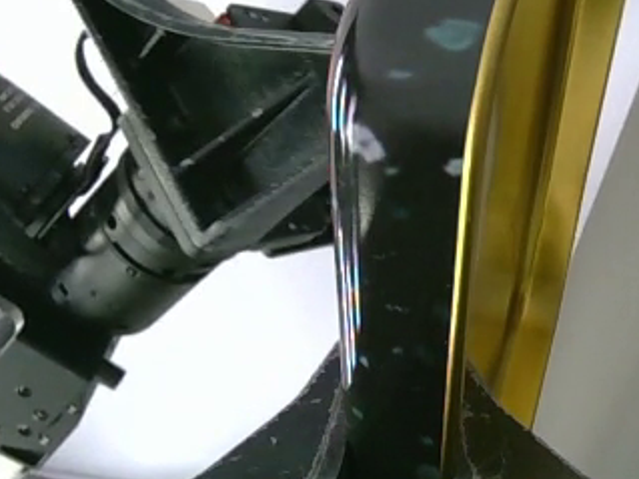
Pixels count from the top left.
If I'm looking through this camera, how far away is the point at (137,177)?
It's roughly 30 centimetres from the lens.
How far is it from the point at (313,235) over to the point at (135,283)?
Somewhere around 9 centimetres.
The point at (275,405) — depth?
About 81 centimetres.
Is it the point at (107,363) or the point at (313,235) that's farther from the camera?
The point at (107,363) lies farther out.
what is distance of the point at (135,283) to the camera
Looks like 33 centimetres.
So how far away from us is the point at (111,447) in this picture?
Approximately 88 centimetres.
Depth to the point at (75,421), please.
36 centimetres or so.
